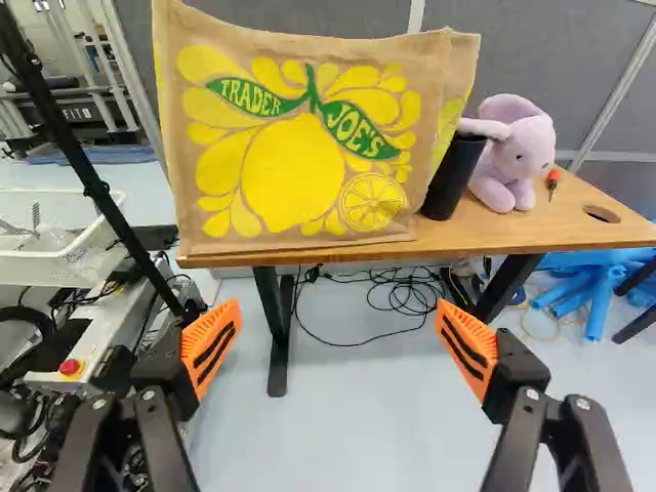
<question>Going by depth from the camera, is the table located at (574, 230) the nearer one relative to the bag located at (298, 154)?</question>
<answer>no</answer>
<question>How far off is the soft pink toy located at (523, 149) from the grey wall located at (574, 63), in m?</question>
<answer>0.779 m</answer>
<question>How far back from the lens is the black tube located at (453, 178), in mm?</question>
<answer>470 mm</answer>
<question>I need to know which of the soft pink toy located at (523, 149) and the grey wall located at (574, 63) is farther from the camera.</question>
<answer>the grey wall</answer>
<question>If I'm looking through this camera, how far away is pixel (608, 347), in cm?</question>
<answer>104.1 cm</answer>
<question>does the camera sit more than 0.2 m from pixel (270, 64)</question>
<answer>yes</answer>
